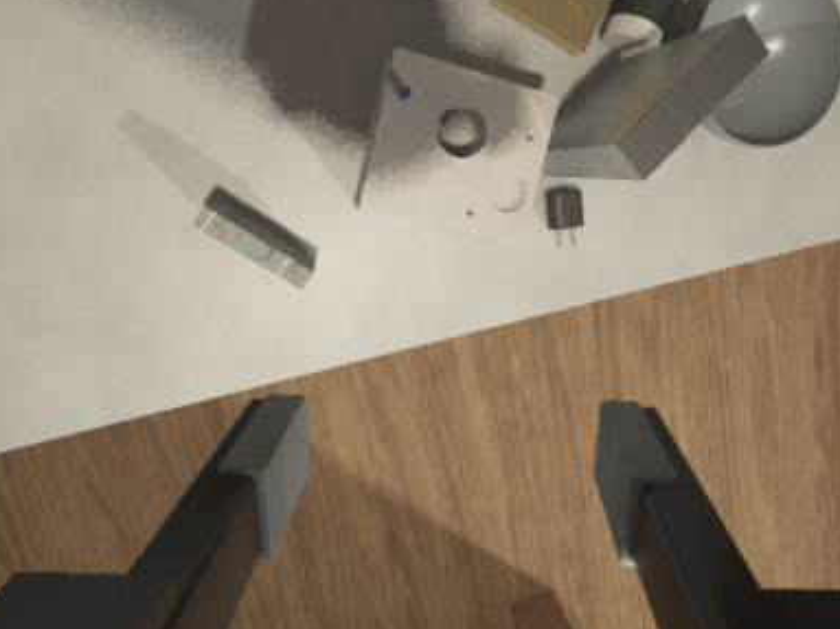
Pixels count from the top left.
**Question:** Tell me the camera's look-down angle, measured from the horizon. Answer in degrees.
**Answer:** 73°

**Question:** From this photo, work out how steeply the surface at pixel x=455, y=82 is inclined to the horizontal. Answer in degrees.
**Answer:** 0°

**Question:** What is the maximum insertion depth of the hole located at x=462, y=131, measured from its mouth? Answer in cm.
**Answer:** 3.5 cm

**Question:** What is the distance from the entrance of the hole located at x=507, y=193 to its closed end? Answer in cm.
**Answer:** 0.3 cm

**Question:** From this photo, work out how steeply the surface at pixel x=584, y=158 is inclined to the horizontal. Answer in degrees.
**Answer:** 90°

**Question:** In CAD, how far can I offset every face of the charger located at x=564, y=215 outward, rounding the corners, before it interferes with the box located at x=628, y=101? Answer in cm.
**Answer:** 1.3 cm

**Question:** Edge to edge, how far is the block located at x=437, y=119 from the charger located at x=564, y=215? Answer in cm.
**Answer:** 3.4 cm

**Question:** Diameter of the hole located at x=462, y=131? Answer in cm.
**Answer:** 3.5 cm

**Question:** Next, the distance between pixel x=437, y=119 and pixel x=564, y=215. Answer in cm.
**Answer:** 14.8 cm

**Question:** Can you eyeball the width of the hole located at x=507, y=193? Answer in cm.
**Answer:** 2.7 cm

